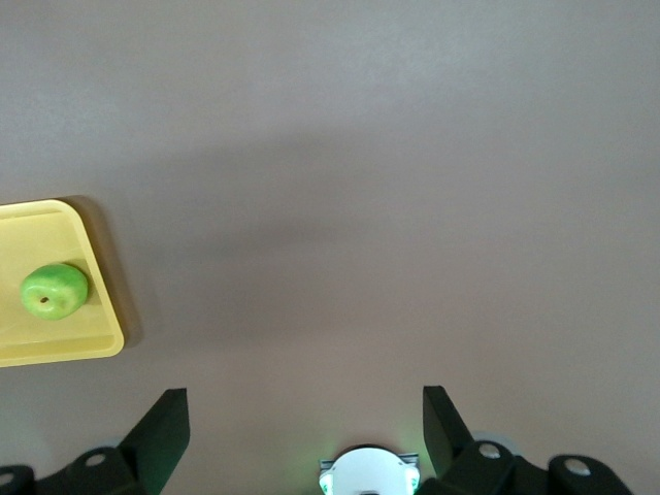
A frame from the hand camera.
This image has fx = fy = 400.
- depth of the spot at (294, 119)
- About 53.7 cm from the camera.
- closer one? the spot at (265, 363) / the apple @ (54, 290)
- The apple @ (54, 290) is closer to the camera.
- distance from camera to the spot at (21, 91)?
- It's 53.0 cm away.
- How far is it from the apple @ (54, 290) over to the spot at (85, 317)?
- My estimate is 10.7 cm.
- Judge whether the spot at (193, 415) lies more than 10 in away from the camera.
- Yes.
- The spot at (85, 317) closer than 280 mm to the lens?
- No.
